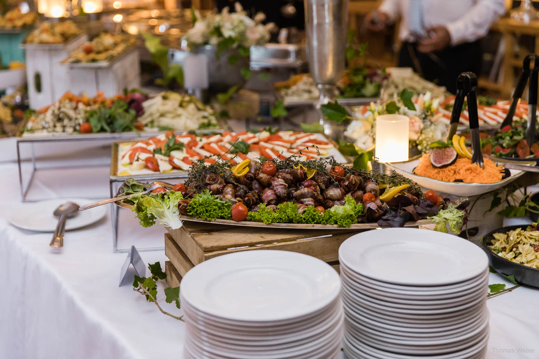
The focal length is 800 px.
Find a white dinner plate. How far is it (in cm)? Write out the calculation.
Pixel: (261, 286)
Endpoints: (181, 288), (340, 284)
Span in the image = sqrt((340 - 181)^2 + (288 - 284)^2) = 159 px
Real span ≈ 25.4 cm
Distance from the camera = focal length * real span / span in the image = 800 * 25.4 / 159 = 127.8 cm
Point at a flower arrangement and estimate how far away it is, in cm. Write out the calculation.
Pixel: (401, 106)
Endpoints: (349, 125), (439, 117)
Span in the image = sqrt((439 - 349)^2 + (125 - 117)^2) = 90 px
Real span ≈ 23.8 cm
Distance from the camera = focal length * real span / span in the image = 800 * 23.8 / 90 = 211.6 cm
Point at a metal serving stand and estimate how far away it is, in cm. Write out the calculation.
Pixel: (62, 140)
Endpoints: (19, 168), (157, 132)
Span in the image = sqrt((157 - 19)^2 + (168 - 132)^2) = 143 px
Real span ≈ 36.8 cm
Distance from the camera = focal length * real span / span in the image = 800 * 36.8 / 143 = 205.9 cm
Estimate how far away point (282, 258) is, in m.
1.34
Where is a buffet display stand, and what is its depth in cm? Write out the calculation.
Pixel: (248, 239)
Endpoints: (164, 247), (429, 222)
Span in the image = sqrt((429 - 164)^2 + (247 - 222)^2) = 266 px
Real span ≈ 48.9 cm
Distance from the camera = focal length * real span / span in the image = 800 * 48.9 / 266 = 147.1 cm
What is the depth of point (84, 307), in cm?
151.0
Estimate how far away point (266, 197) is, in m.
1.51
